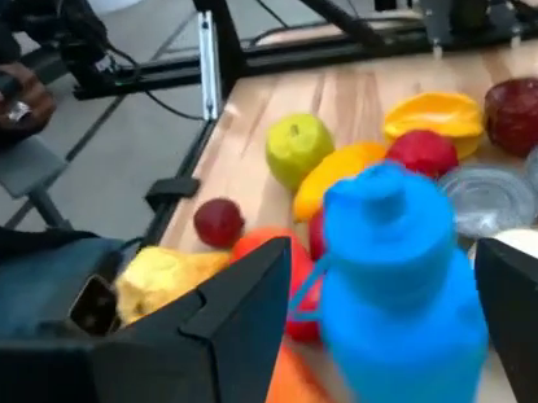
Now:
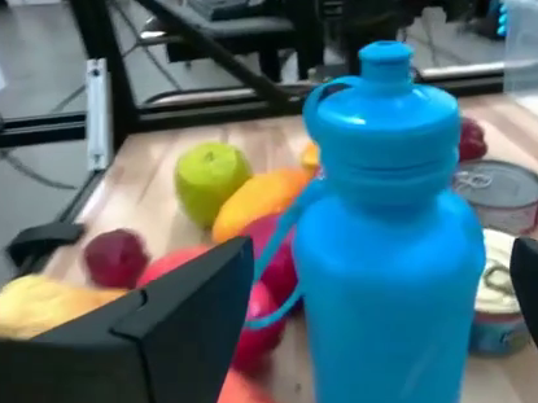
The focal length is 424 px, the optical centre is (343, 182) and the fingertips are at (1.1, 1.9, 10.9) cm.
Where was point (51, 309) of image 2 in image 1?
[166, 278]
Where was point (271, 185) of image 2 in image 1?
[349, 164]
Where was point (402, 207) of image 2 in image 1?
[406, 305]
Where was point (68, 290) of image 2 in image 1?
[178, 262]
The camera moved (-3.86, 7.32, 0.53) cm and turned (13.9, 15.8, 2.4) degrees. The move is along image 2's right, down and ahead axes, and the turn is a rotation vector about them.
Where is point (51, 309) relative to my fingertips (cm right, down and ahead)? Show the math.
In image 1: (166, 278)
Lens distortion: small
With the camera's turn undone = (166, 278) rotated by (-13.9, -15.8, -2.4) degrees = (-16, 440)
Parallax in y = 440 - 309 = 131 px
Pixels from centre = 440 - 182 = 258 px
Depth = (focal length · move down - pixels from centre · move ahead) / parallax = (424 · 7.32 - 258 · 0.53) / 131 = (3103.68 - 136.74) / 131 = 2966.94 / 131 = 22.6 cm
Right of the camera ≈ -15.8 cm
Down from the camera ≈ 6.8 cm
Offset = (right, down, depth) - fingertips = (-15.8, 6.8, 22.6) - (1.1, 1.9, 10.9) = (-16.9, 4.9, 11.7) cm
Between the fingers? no
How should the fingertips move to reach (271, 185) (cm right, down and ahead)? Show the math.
In image 1: (349, 164)
Lens distortion: small
With the camera's turn undone = (349, 164) rotated by (-13.9, -15.8, -2.4) degrees = (229, 272)
Parallax in y = 272 - 185 = 87 px
Pixels from centre = 272 - 182 = 90 px
Depth = (focal length · move down - pixels from centre · move ahead) / parallax = (424 · 7.32 - 90 · 0.53) / 87 = (3103.68 - 47.7) / 87 = 3055.98 / 87 = 35.1 cm
Right of the camera = (x - centre x) · depth / focal length = (271 - 343) · 35.1 / 424 = -6.0 cm
Down from the camera = (y - centre y) · depth / focal length = (185 - 182) · 35.1 / 424 = 0.2 cm
Offset = (right, down, depth) - fingertips = (-6.0, 0.2, 35.1) - (1.1, 1.9, 10.9) = (-7.1, -1.7, 24.2) cm
Between the fingers? no
